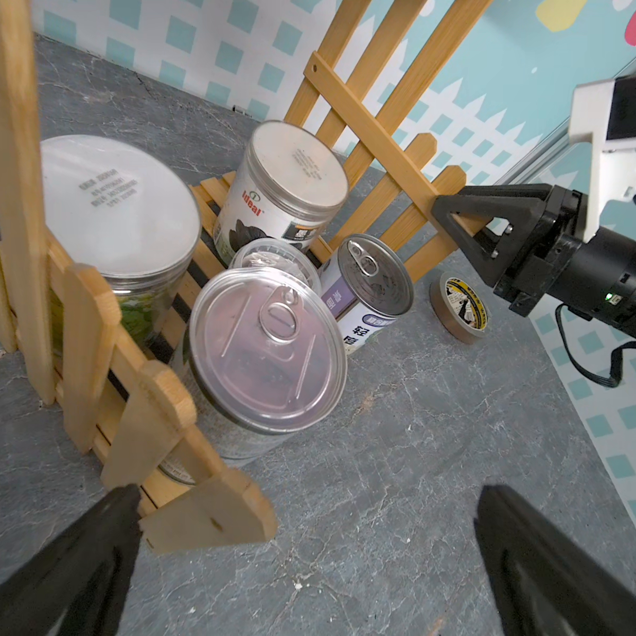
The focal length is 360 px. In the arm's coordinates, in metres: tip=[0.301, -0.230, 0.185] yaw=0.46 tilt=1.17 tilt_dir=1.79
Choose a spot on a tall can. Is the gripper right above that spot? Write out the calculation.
Tall can: at (290, 186)
Going straight down, the gripper lands at: (166, 554)
Error right in the picture ≈ 0.015 m
Error up in the picture ≈ 0.199 m
Picture right, in the arm's axes = (cos(yaw), sin(yaw)) = (cos(0.46), sin(0.46)) = (0.896, 0.444)
Picture up, in the arm's axes = (-sin(yaw), cos(yaw)) = (-0.444, 0.896)
Move = error right × picture right + error up × picture up = 0.015 × (0.896, 0.444) + 0.199 × (-0.444, 0.896) = (-0.075, 0.185) m
Target = tip + move = (0.301, -0.230) + (-0.075, 0.185) = (0.226, -0.045) m
Distance to move = √((-0.075)² + 0.185²) = 0.200 m
Lined up (within 0.02 m)? 0.200 ≥ 0.02, so no
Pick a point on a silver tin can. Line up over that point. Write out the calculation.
Silver tin can: at (258, 359)
Going straight down, the gripper lands at: (166, 554)
Error right in the picture ≈ -0.004 m
Error up in the picture ≈ 0.058 m
Picture right, in the arm's axes = (cos(yaw), sin(yaw)) = (cos(0.46), sin(0.46)) = (0.896, 0.444)
Picture up, in the arm's axes = (-sin(yaw), cos(yaw)) = (-0.444, 0.896)
Move = error right × picture right + error up × picture up = -0.004 × (0.896, 0.444) + 0.058 × (-0.444, 0.896) = (-0.029, 0.050) m
Target = tip + move = (0.301, -0.230) + (-0.029, 0.050) = (0.272, -0.180) m
Distance to move = √((-0.029)² + 0.050²) = 0.058 m
Lined up to begin with (within 0.02 m)? 0.058 ≥ 0.02, so no
